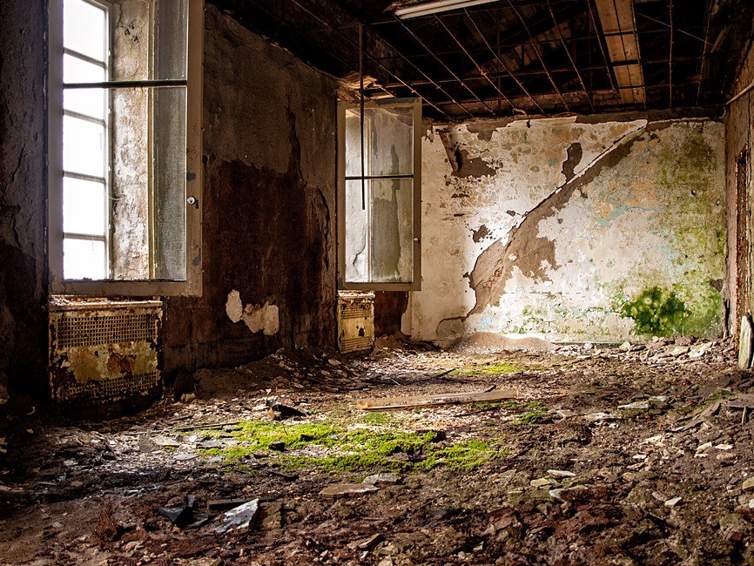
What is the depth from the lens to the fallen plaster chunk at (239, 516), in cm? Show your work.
Opposite edges: (214, 528), (257, 509)
Actual size across the line of sight ≈ 17.3 cm
Size in pixels = √((257 − 214)² + (528 − 509)²) = 47 px
Focal length ≈ 640 px
Depth = focal length × actual size / size in pixels = 640 × 17.3 / 47 = 235.6 cm
